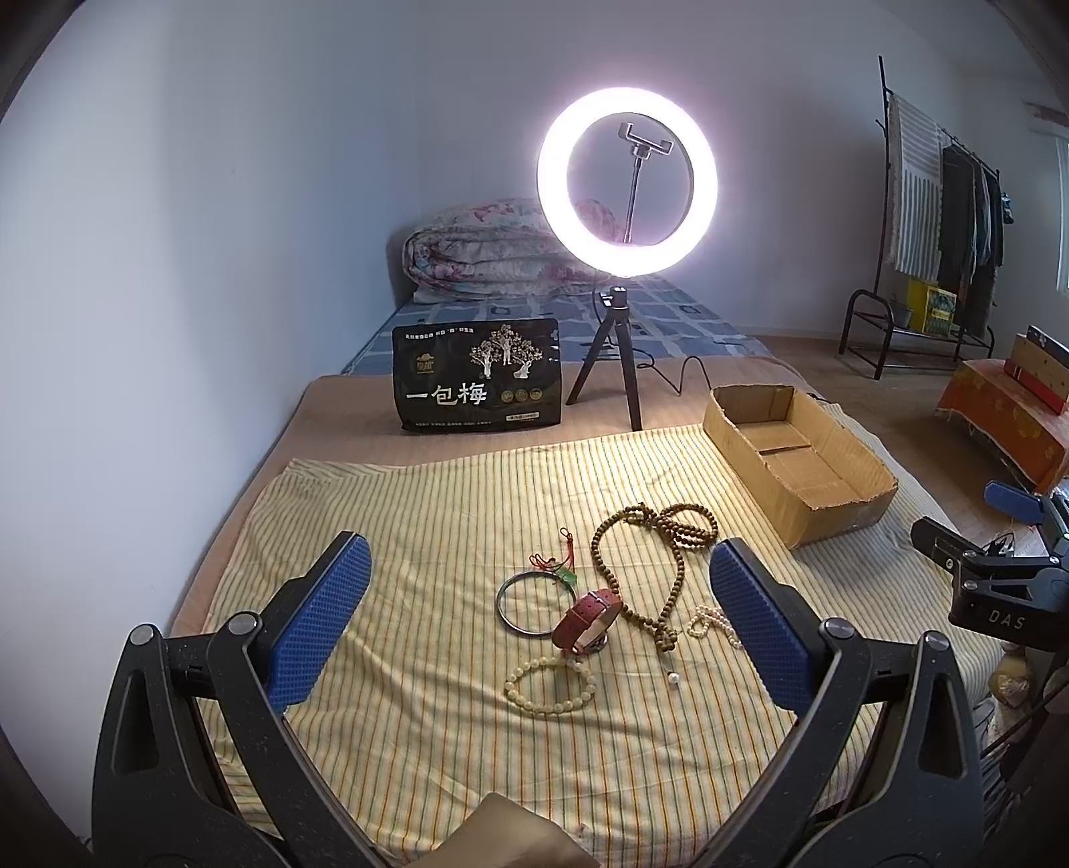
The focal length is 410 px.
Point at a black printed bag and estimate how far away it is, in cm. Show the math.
Location: (478, 378)
Opposite edges: (393, 380), (560, 372)
Size in pixels = √((560 − 393)² + (380 − 372)²) = 167 px
Actual size ≈ 23.7 cm
Depth = focal length × actual size ÷ size in pixels = 410 × 23.7 ÷ 167 = 58.2 cm
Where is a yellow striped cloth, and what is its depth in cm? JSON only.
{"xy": [415, 508], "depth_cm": 44.7}
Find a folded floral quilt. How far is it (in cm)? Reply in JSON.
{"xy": [482, 254], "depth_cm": 123.6}
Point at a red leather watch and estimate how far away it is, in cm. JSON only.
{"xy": [588, 618], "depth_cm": 27.4}
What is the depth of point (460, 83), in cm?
128.9
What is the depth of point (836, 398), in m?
1.344
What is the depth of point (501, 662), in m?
0.292
